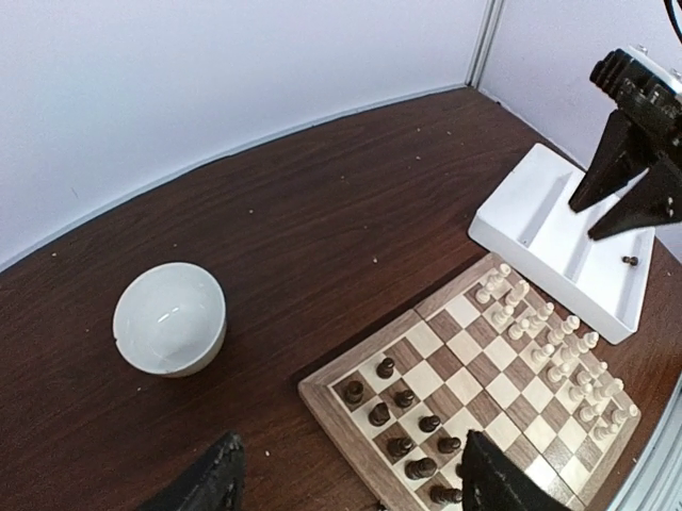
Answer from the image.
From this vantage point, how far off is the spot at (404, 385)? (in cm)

Estimated at 32 cm.

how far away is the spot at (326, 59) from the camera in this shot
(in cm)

Depth: 54 cm.

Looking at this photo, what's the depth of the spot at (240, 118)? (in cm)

The depth is 53 cm.

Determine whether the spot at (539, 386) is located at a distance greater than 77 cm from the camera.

No.

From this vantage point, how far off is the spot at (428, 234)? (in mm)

Close to 465 mm.

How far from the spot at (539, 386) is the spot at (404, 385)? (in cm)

About 15 cm.

